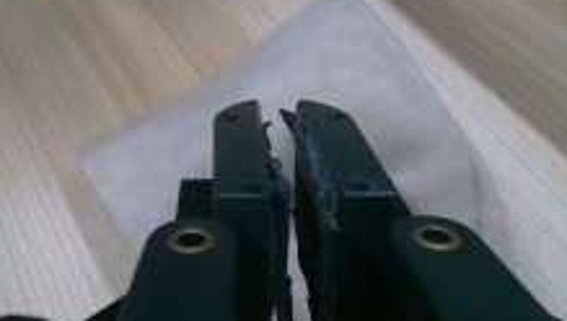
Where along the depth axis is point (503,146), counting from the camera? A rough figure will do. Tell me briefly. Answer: I'd say 16 centimetres.
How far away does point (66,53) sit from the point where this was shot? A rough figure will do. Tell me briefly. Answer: Looks like 19 centimetres.
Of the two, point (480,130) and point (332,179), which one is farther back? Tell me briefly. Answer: That would be point (480,130).
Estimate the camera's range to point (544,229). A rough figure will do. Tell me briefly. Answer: Approximately 15 centimetres.
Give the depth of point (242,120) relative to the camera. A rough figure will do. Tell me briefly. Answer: It's 9 centimetres away.
